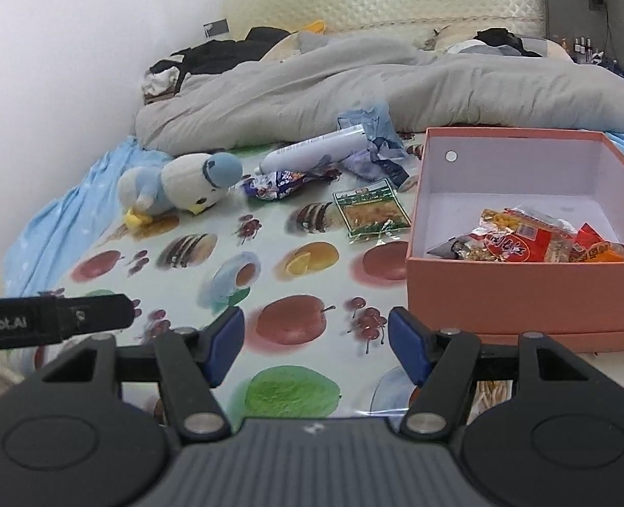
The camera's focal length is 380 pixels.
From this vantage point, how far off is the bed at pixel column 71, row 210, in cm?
The camera is 82.7 cm from the bed at pixel column 71, row 210.

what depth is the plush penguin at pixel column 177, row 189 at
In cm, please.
I'd estimate 65.2 cm.

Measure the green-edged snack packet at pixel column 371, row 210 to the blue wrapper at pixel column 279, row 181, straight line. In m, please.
Around 0.187 m.

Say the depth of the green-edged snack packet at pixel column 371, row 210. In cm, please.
About 60.5 cm from the camera.

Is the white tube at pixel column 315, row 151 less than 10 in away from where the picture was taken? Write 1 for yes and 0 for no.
0

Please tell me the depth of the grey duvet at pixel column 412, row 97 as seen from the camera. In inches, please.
31.2 in, roughly.

